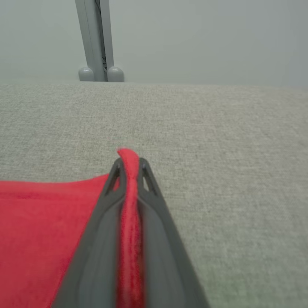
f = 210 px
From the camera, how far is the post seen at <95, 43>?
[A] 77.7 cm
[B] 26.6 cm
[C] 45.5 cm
[C] 45.5 cm
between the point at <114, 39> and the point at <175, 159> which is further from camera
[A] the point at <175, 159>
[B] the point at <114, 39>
[B] the point at <114, 39>
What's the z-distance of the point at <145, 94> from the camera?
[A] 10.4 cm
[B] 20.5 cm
[B] 20.5 cm
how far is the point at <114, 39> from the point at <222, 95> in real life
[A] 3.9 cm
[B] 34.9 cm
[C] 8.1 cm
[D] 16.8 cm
[B] 34.9 cm
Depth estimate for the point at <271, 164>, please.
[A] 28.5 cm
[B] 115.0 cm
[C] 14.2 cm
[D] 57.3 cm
[C] 14.2 cm
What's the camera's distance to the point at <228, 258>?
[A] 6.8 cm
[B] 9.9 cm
[B] 9.9 cm
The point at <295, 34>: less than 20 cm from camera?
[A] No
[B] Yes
[A] No
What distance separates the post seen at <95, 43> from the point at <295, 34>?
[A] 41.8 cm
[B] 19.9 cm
[A] 41.8 cm
